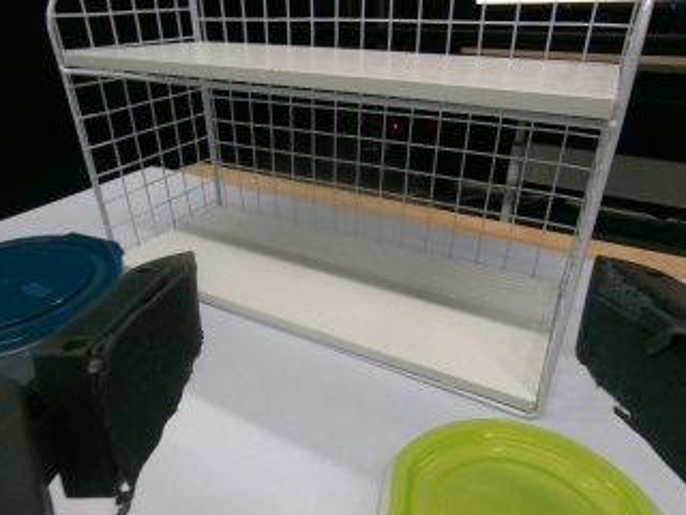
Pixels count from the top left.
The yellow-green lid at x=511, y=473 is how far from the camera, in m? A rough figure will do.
The camera is 0.22 m from the yellow-green lid at x=511, y=473.
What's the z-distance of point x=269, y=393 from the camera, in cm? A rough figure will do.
32 cm, roughly.
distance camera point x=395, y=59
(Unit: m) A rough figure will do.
I'd estimate 0.35 m.
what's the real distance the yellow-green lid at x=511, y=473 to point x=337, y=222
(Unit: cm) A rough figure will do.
approx 38 cm
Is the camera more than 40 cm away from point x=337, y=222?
Yes.
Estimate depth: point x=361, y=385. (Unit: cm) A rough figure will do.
About 32 cm from the camera.
